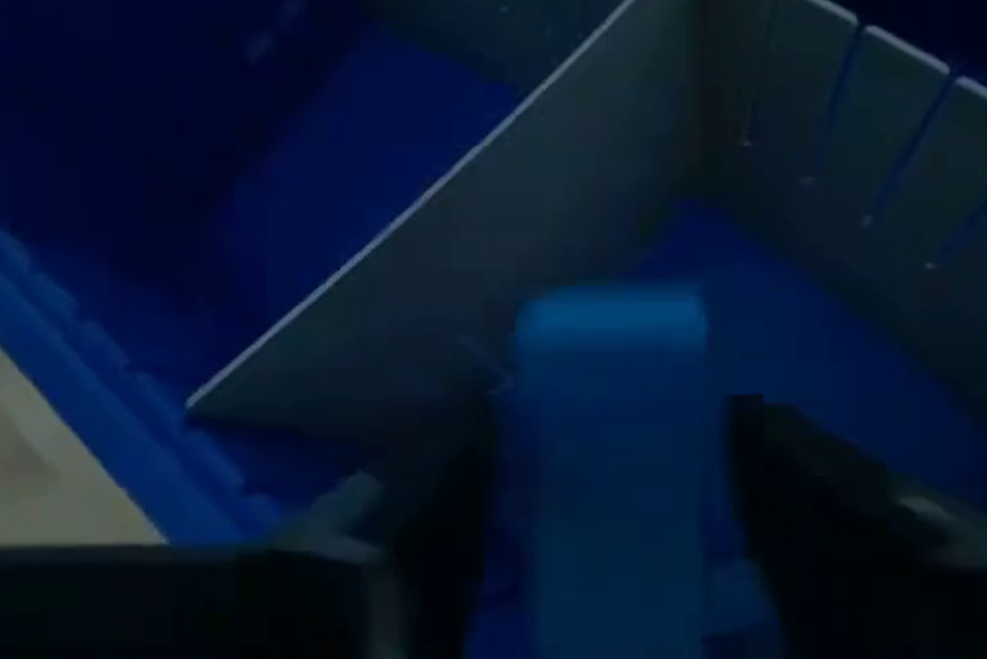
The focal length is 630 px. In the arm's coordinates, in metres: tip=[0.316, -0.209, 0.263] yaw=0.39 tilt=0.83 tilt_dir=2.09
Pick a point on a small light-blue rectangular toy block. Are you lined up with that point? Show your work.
Small light-blue rectangular toy block: pixel (609, 426)
Where the gripper would land if lowered vertically: (611, 418)
Offset right in the picture ≈ -0.001 m
Offset up in the picture ≈ -0.003 m
Picture right, in the arm's axes = (cos(yaw), sin(yaw)) = (cos(0.39), sin(0.39)) = (0.925, 0.380)
Picture up, in the arm's axes = (-sin(yaw), cos(yaw)) = (-0.380, 0.925)
Move = offset right × picture right + offset up × picture up = -0.001 × (0.925, 0.380) + (-0.003) × (-0.380, 0.925) = (0.000, -0.003) m
New position = tip + move = (0.316, -0.209) + (0.000, -0.003) = (0.316, -0.212) m
Distance to move = √(0.000² + (-0.003)²) = 0.003 m
Lined up (within 0.02 m)? 0.003 < 0.02, so yes
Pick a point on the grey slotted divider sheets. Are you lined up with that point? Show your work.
Grey slotted divider sheets: pixel (510, 193)
Where the gripper would land if lowered vertically: (611, 418)
Offset right in the picture ≈ -0.038 m
Offset up in the picture ≈ 0.111 m
Picture right, in the arm's axes = (cos(yaw), sin(yaw)) = (cos(0.39), sin(0.39)) = (0.925, 0.380)
Picture up, in the arm's axes = (-sin(yaw), cos(yaw)) = (-0.380, 0.925)
Move = offset right × picture right + offset up × picture up = -0.038 × (0.925, 0.380) + 0.111 × (-0.380, 0.925) = (-0.077, 0.088) m
New position = tip + move = (0.316, -0.209) + (-0.077, 0.088) = (0.239, -0.121) m
Distance to move = √((-0.077)² + 0.088²) = 0.117 m
Lined up (within 0.02 m)? 0.117 ≥ 0.02, so no
